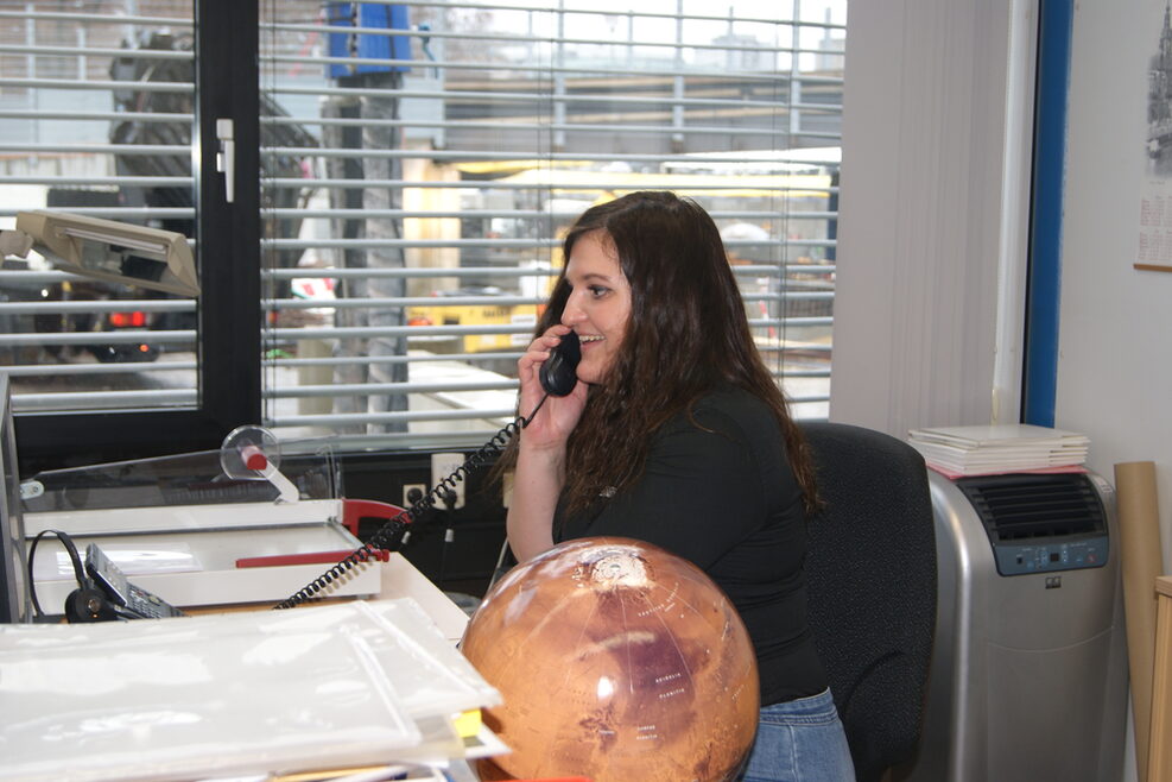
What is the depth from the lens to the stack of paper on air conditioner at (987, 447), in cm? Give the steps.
Opposite edges: (916, 449), (1089, 442)
Physical span across the line of sight ≈ 37.8 cm
Span in pixels = √((1089 - 916)² + (449 - 442)²) = 173 px
Focal length ≈ 1200 px
Depth = focal length × physical span / span in pixels = 1200 × 37.8 / 173 = 262.2 cm
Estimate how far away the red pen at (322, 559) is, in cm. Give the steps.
Opposite edges: (235, 561), (390, 555)
Physical span across the line of sight ≈ 21.9 cm
Span in pixels = √((390 - 235)² + (561 - 555)²) = 155 px
Depth = focal length × physical span / span in pixels = 1200 × 21.9 / 155 = 169.5 cm
